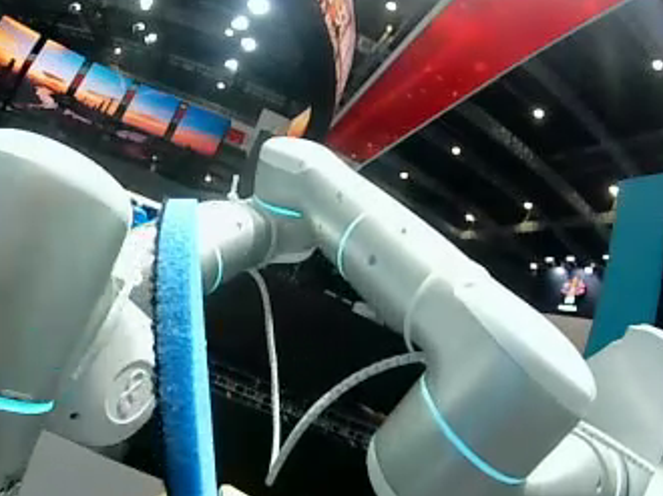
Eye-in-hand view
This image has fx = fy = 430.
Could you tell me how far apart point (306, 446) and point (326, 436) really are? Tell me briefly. About 0.14 m.
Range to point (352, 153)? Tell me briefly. 5.99 m or so.
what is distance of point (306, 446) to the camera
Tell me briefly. Depth: 2.31 m.
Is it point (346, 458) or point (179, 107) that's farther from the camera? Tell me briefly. It's point (179, 107).
